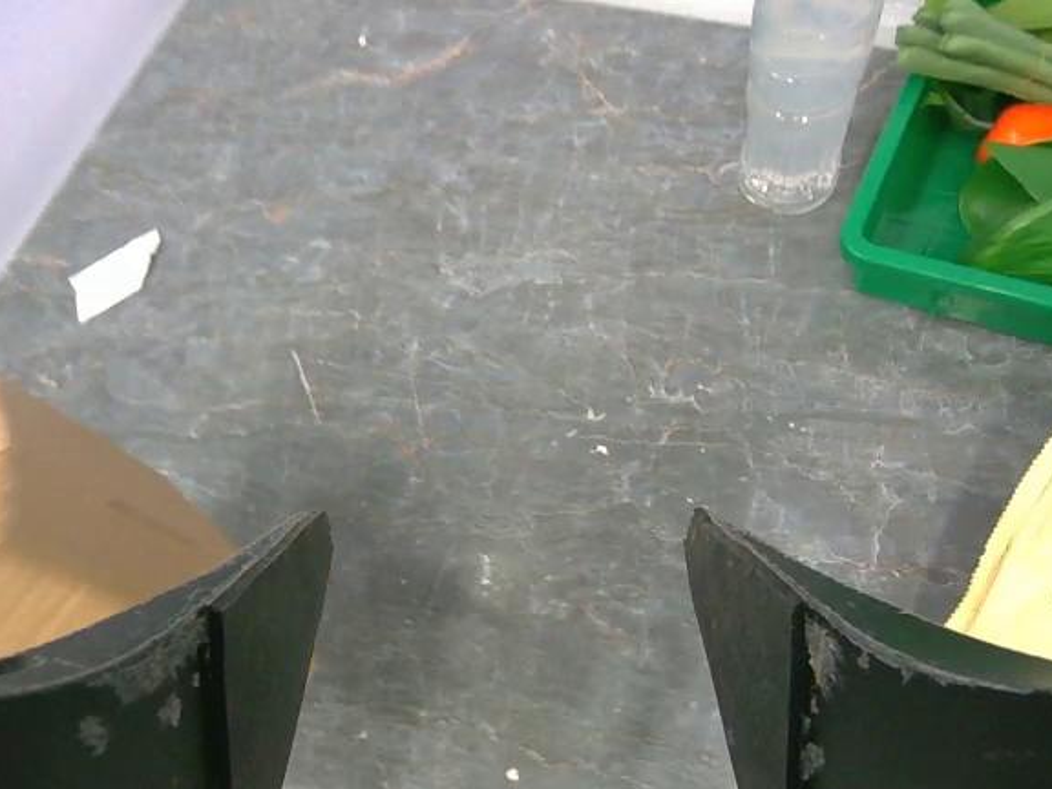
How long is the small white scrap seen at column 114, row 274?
Around 85mm.
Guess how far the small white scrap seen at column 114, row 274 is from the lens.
Around 627mm.
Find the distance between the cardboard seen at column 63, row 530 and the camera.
Around 207mm.
